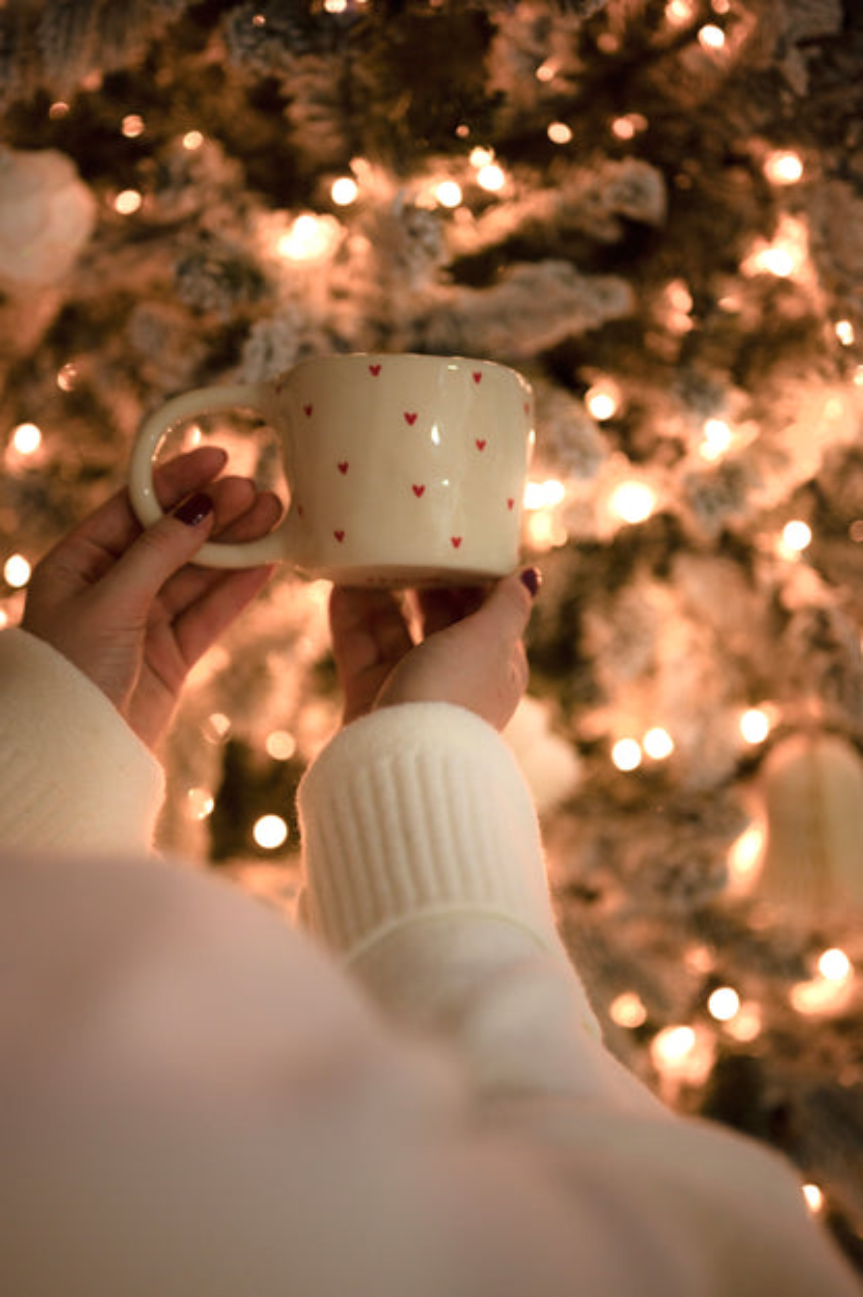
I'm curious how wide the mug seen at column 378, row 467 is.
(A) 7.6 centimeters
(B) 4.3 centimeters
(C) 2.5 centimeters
A
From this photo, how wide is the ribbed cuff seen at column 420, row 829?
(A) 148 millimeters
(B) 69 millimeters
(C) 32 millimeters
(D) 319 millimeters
B
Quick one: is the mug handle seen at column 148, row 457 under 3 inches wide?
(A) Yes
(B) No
A
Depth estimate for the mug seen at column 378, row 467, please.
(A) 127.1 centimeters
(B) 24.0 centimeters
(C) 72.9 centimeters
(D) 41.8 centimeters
D
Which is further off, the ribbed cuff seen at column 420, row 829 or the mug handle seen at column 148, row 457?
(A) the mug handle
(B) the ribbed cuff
A
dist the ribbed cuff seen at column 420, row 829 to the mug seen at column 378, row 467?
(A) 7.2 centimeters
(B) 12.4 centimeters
B
